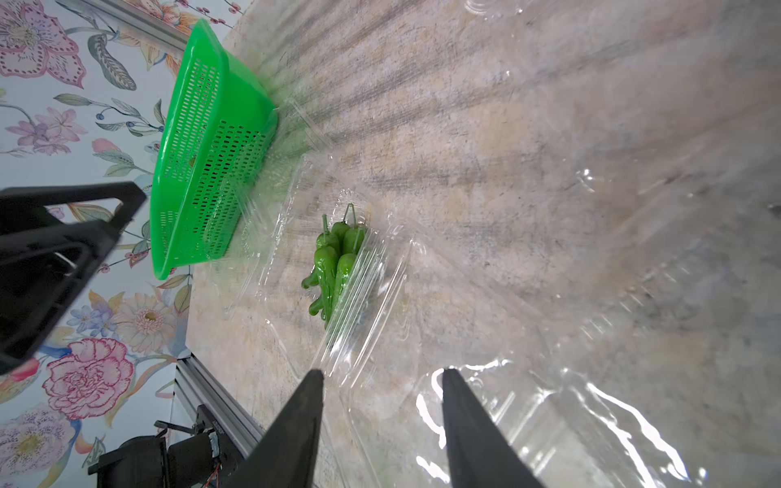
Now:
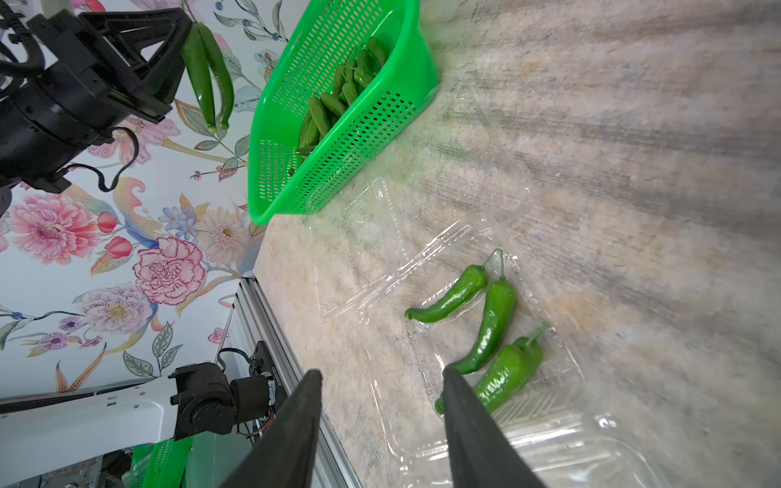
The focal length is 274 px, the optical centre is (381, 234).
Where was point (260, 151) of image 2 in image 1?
[162, 222]
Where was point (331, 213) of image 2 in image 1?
[235, 247]
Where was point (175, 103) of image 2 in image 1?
[67, 206]
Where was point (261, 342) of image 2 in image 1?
[201, 406]
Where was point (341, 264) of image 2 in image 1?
[248, 284]
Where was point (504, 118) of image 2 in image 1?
[315, 117]
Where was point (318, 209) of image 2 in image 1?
[224, 248]
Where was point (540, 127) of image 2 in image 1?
[331, 113]
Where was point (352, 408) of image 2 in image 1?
[277, 399]
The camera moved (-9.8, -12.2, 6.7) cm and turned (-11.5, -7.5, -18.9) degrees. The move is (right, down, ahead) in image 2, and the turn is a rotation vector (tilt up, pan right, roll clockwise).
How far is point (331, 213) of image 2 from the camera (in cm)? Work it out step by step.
In image 1: (235, 247)
Lens distortion: small
Corrected for the turn = (235, 247) rotated by (11.5, 7.5, 18.9) degrees = (287, 152)
Parallax in y = 152 - 213 = -61 px
Pixels from centre = 152 - 234 = -82 px
Depth = (focal length * move down - pixels from centre * move ahead) / parallax = (274 * (-12.2) - (-82) * 6.7) / (-61) = (-3342.8 - (-549.4)) / (-61) = -2793.4 / (-61) = 45.8 cm
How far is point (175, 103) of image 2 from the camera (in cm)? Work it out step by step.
In image 1: (67, 206)
Lens distortion: small, but non-square pixels can throw off triangulation
Depth by eye ~ 51.1 cm
